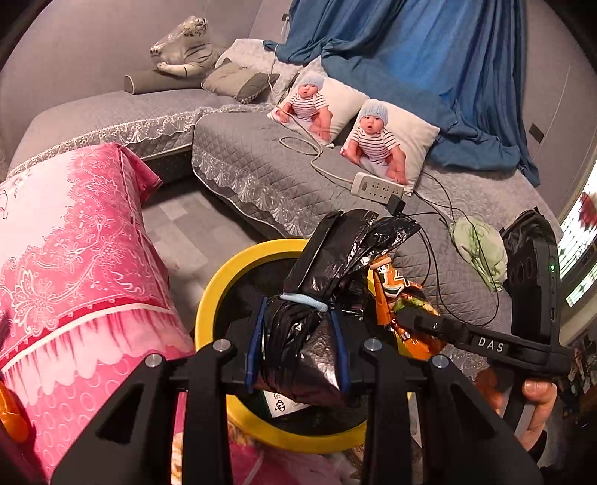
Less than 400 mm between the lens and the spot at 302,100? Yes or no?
No.

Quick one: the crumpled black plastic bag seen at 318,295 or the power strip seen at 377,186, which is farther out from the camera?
Farther: the power strip

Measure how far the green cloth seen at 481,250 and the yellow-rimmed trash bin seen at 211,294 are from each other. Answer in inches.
I get 34.7 in.

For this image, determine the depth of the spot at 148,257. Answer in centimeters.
It's about 25.8 cm away.

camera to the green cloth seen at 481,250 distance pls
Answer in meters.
That's 0.655 m.

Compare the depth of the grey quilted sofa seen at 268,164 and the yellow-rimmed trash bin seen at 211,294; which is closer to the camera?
The yellow-rimmed trash bin is the nearer one.

